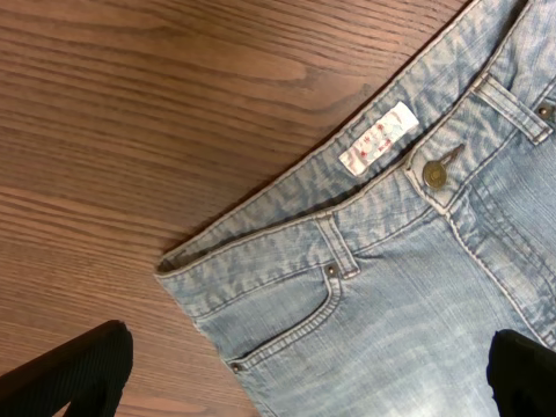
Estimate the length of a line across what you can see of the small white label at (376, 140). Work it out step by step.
Physical span ≈ 5.3 cm
Edges: (346, 167), (410, 111)
Span in pixels = √((410 − 346)² + (167 − 111)²) = 85 px
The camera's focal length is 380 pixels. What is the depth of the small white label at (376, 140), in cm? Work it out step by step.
Distance from the camera = focal length × physical span ÷ span in pixels = 380 × 5.3 ÷ 85 = 23.7 cm
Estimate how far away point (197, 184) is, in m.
0.246
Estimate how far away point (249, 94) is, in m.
0.227
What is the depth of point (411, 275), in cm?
27.6
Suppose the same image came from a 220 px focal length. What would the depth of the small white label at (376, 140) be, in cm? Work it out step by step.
Distance from the camera = focal length × physical span ÷ span in pixels = 220 × 5.3 ÷ 85 = 13.7 cm
